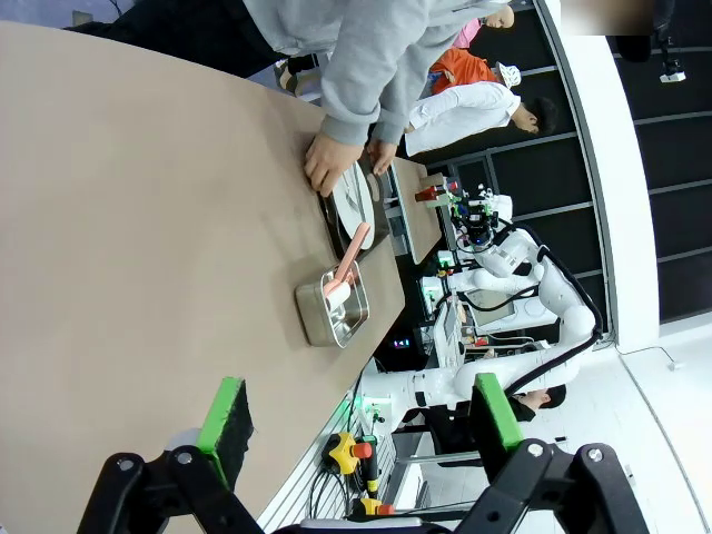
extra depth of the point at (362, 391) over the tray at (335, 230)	31.6 centimetres
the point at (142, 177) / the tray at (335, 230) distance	48.4 centimetres
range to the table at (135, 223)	36.6 centimetres
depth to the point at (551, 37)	361.1 centimetres
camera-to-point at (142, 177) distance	38.3 centimetres
